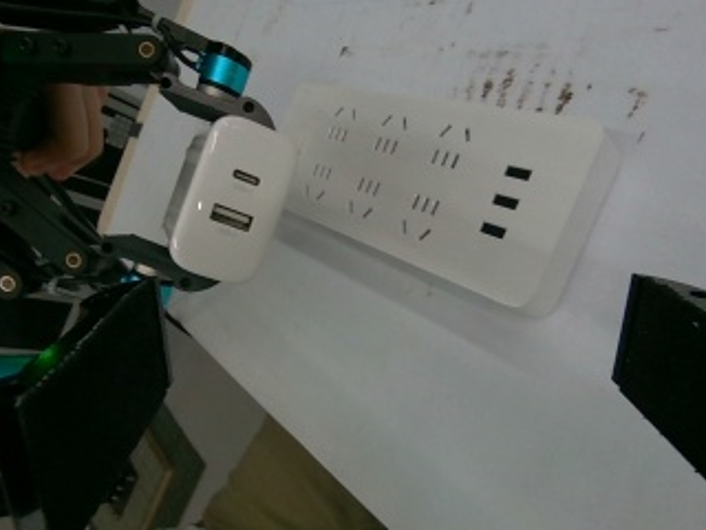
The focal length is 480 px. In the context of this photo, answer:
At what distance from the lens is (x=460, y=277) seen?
0.738ft

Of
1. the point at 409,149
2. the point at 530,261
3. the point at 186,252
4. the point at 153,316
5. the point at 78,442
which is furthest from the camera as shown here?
the point at 409,149

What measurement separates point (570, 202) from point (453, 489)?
0.145 metres

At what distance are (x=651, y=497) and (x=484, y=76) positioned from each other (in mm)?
220

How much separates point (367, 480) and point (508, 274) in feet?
0.461

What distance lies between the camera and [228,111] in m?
0.152

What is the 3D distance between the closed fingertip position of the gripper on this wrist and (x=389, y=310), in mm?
170

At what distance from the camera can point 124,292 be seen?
0.083m

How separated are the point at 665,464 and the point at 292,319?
8.67 inches

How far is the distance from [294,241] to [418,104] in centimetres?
13.4

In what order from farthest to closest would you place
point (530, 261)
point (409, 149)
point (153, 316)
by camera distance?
point (409, 149)
point (530, 261)
point (153, 316)

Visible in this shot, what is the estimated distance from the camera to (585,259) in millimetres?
219

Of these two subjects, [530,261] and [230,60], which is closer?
[230,60]

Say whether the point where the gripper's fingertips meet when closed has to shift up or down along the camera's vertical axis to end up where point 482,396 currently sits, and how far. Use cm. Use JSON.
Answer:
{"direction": "down", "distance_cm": 5.7}

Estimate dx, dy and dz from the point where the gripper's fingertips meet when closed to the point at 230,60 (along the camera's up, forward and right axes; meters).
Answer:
(0.072, 0.040, -0.045)

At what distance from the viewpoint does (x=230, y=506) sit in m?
0.485

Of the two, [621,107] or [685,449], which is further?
[621,107]

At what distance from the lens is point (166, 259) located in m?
0.152

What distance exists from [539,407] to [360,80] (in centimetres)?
24.4

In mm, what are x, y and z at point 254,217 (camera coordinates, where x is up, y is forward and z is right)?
(14, 140, -29)

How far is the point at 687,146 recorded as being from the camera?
203 mm

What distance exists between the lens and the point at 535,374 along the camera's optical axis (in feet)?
0.727

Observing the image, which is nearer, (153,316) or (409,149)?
(153,316)

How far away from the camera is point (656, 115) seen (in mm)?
214

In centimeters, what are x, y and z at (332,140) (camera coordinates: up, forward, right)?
(7.9, 30.3, -1.4)

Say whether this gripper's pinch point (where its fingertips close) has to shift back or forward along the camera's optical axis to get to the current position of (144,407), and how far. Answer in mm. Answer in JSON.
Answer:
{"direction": "back", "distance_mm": 26}

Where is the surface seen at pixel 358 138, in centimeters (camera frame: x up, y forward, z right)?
(7.6, 28.9, 0.3)
